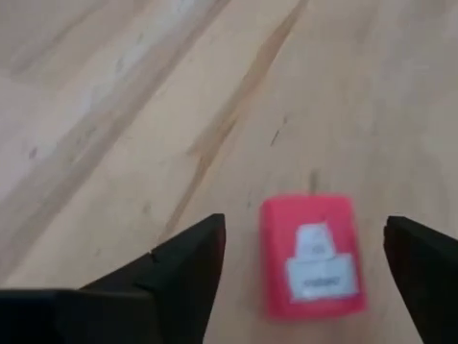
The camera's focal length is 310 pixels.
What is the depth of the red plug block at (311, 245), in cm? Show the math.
True size ≈ 3.9 cm
Edges: (307, 195), (317, 317)
Size in the image = √((317 - 307)² + (317 - 195)²) = 122 px
Depth = focal length · true size / size in the image = 310 · 3.9 / 122 = 9.9 cm
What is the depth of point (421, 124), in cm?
17.6
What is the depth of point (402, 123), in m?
0.17
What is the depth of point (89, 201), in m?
0.14
